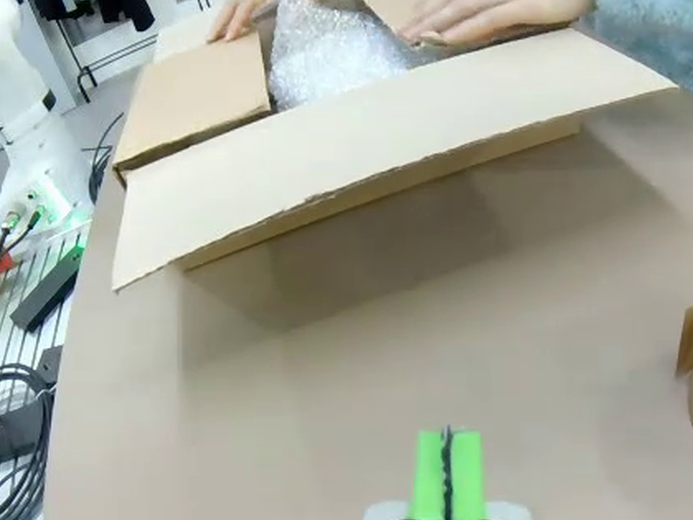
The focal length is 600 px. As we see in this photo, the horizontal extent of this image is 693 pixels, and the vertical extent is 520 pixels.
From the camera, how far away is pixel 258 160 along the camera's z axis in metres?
0.35

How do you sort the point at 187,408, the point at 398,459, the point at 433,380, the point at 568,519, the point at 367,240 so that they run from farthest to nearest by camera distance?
the point at 367,240 → the point at 187,408 → the point at 433,380 → the point at 398,459 → the point at 568,519

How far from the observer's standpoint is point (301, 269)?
422mm

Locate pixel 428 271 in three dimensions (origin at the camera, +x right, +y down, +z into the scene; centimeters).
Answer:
(5.4, 0.7, 38.6)

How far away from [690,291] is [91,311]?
44.8 cm

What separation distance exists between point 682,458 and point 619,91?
209mm

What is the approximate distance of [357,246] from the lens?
1.397 ft

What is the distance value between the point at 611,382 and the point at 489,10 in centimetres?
27.7

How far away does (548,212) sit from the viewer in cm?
39.8

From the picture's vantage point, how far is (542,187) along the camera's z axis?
1.385 feet

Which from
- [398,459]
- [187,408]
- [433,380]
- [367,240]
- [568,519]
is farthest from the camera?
[367,240]

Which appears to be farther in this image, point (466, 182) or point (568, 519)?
point (466, 182)

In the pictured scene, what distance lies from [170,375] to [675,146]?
0.42 metres

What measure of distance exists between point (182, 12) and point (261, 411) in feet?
13.74

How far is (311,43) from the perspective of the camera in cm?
49.9

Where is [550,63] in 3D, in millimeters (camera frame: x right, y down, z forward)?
(130, -131, 356)

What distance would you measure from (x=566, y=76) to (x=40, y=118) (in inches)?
31.39

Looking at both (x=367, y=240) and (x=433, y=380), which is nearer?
(x=433, y=380)

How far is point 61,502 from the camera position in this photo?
0.32m

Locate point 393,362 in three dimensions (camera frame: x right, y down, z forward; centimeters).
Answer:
(2.7, 5.9, 33.7)

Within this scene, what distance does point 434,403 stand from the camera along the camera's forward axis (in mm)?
309

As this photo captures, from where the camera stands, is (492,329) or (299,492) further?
(492,329)

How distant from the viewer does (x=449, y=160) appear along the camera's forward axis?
1.510 feet
